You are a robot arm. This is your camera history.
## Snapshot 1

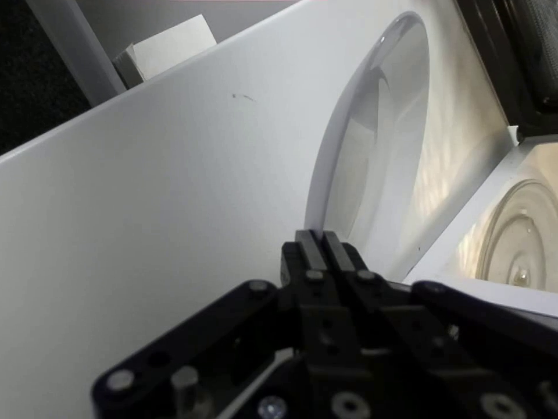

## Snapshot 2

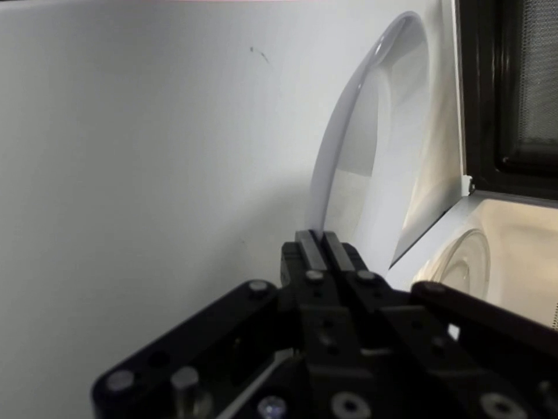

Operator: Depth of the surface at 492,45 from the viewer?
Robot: 47.1 cm
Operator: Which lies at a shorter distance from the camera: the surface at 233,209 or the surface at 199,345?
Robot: the surface at 199,345
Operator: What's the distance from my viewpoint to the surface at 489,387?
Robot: 7.8 cm
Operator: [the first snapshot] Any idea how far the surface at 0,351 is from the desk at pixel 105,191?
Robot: 10.9 cm
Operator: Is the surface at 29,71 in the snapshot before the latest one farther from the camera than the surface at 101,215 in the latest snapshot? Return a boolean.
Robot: true
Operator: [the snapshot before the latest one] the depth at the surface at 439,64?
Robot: 49.4 cm
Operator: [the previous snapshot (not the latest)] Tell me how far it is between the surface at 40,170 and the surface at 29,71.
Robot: 97.0 cm
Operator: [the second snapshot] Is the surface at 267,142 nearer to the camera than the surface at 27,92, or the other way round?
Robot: the surface at 27,92
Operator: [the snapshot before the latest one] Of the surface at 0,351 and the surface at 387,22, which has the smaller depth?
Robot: the surface at 0,351
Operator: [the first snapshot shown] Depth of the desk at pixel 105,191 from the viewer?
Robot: 24.6 cm
